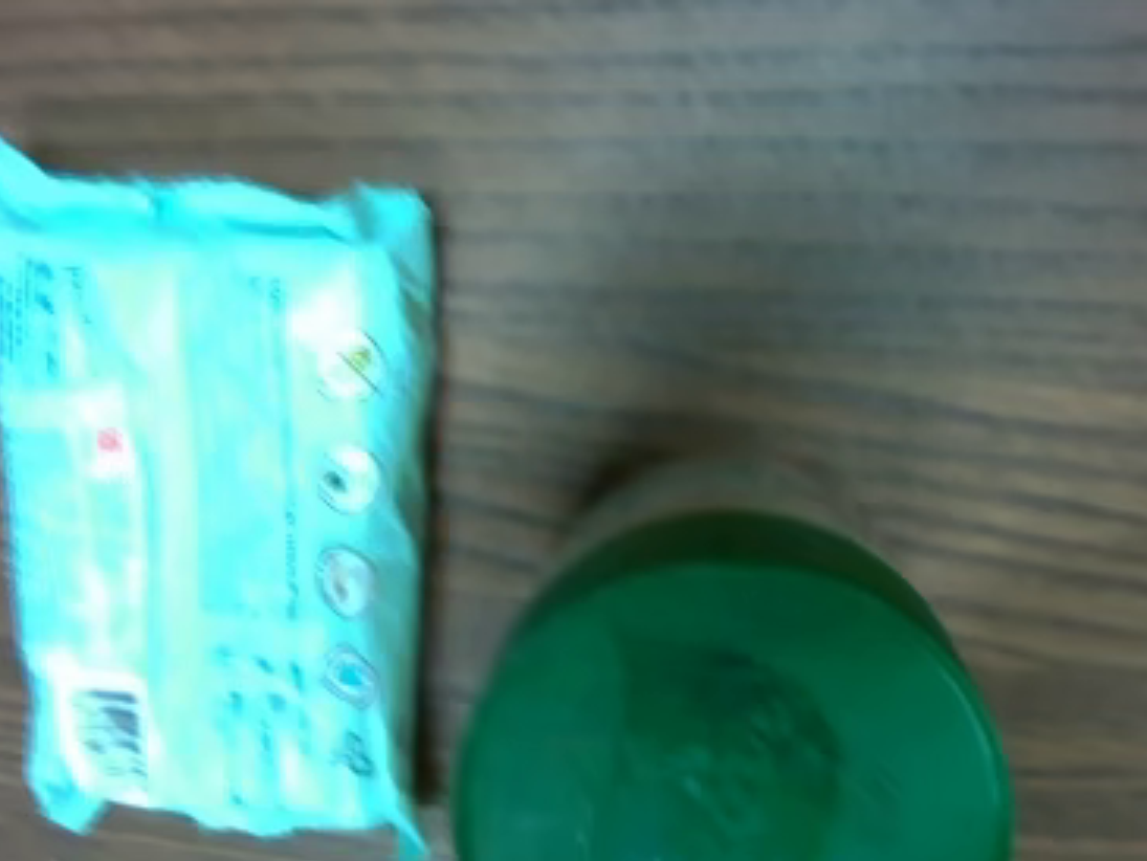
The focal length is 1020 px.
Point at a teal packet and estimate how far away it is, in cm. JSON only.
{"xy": [205, 303], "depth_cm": 16.5}
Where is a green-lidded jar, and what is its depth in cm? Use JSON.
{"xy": [736, 796], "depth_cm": 10.5}
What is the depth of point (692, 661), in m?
0.103
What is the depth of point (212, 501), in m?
0.177
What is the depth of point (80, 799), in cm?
20.5
